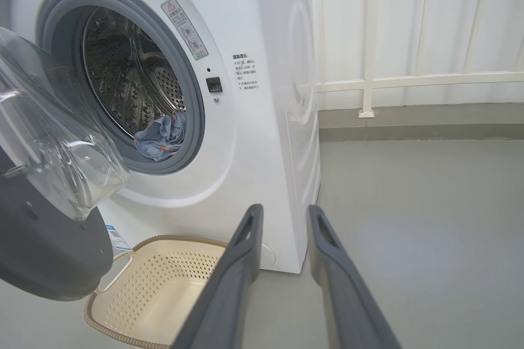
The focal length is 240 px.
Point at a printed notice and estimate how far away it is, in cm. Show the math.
Pixel: (245, 73)
Edge pixels: (243, 53), (248, 89)
Apparent size = sqrt((248 - 243)**2 + (89 - 53)**2) = 36 px
True size ~ 4.6 cm
Distance = focal length * true size / apparent size = 240 * 4.6 / 36 = 30.7 cm
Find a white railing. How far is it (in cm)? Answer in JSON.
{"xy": [468, 77], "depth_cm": 88.7}
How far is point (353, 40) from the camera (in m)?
0.908
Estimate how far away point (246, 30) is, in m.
0.294
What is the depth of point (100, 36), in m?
0.453
